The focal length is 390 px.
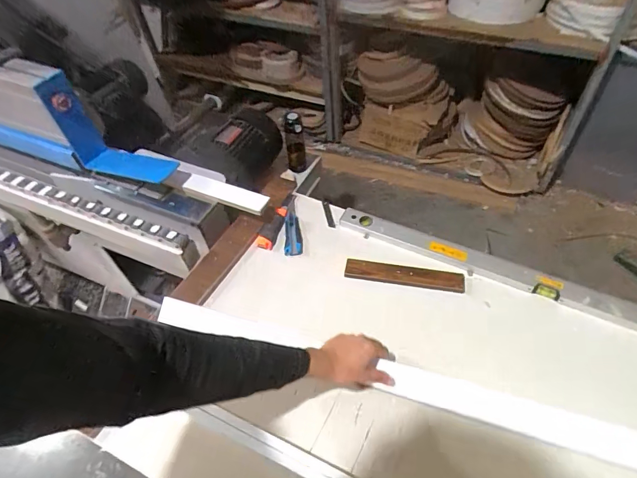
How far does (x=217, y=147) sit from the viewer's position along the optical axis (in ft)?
4.164

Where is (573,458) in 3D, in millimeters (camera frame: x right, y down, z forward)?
(415, 357, 604)

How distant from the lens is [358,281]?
0.896 meters

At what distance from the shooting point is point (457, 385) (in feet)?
2.240

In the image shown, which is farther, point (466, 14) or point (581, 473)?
point (466, 14)

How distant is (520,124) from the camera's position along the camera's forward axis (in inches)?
91.03

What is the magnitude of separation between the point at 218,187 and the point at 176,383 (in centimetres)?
59.1

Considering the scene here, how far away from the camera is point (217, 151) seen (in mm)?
1258

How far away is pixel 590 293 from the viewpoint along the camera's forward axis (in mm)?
788

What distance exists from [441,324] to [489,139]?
1974 mm

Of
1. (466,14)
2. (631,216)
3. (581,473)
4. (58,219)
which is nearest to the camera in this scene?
(581,473)

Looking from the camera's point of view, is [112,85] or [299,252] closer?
[299,252]

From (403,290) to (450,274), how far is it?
110 mm

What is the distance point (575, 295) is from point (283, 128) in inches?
41.15

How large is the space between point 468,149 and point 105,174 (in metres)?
2.097

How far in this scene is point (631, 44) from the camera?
163.0 centimetres

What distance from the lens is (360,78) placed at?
238.4 cm

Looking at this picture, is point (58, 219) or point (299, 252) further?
point (58, 219)

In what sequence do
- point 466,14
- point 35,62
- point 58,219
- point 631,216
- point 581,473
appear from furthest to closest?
point 466,14
point 631,216
point 58,219
point 35,62
point 581,473

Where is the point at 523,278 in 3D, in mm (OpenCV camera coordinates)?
(453, 87, 834)

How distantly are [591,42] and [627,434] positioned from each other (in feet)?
5.682

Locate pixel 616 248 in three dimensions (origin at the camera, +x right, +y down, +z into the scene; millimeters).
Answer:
(1528, 51, 1912)

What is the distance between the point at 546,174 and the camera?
2.006 m
